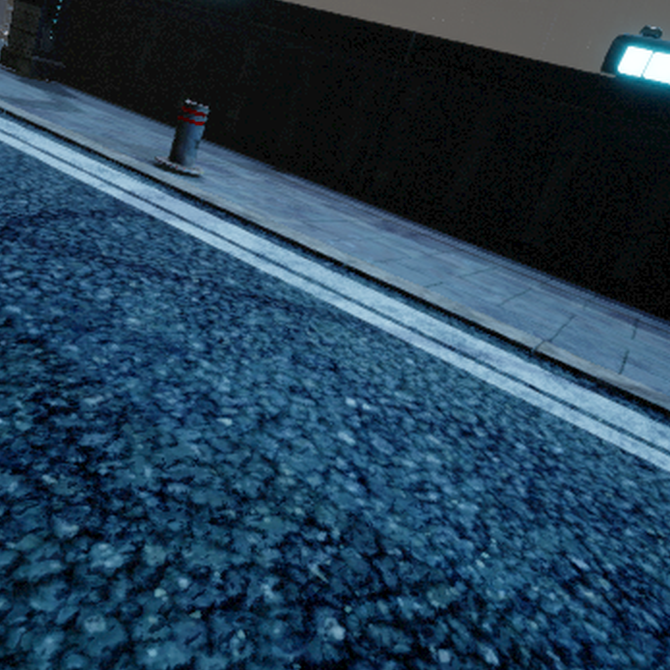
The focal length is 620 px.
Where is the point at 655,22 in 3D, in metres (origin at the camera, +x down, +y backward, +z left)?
(-28.38, -56.03, -28.55)

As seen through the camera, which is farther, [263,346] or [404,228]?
[404,228]

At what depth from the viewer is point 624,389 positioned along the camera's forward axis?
134 inches

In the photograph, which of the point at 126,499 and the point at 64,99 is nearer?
the point at 126,499

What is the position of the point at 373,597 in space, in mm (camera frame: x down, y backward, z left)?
(538, -1357, -72)

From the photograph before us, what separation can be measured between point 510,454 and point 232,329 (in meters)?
1.10

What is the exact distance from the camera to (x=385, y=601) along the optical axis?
1359mm

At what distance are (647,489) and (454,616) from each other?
1.29m

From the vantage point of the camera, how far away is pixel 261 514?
4.80 ft

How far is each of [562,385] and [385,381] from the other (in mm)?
1169

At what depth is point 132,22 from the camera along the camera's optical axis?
8539 millimetres

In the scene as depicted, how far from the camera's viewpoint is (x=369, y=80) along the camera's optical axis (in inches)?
279

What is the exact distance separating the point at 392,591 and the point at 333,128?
22.2ft

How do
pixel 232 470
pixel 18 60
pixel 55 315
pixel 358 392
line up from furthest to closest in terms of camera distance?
pixel 18 60 → pixel 358 392 → pixel 55 315 → pixel 232 470

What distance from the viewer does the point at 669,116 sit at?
6.01m

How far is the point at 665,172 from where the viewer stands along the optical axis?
5.98 meters

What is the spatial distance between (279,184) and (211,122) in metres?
2.42

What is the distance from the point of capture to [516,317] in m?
4.23

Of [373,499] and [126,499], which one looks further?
[373,499]

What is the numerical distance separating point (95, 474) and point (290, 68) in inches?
282

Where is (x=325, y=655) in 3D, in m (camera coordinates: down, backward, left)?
(0.57, -1.18, 0.02)

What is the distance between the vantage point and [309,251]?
161 inches

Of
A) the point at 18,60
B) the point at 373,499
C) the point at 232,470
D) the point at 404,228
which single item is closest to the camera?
the point at 232,470
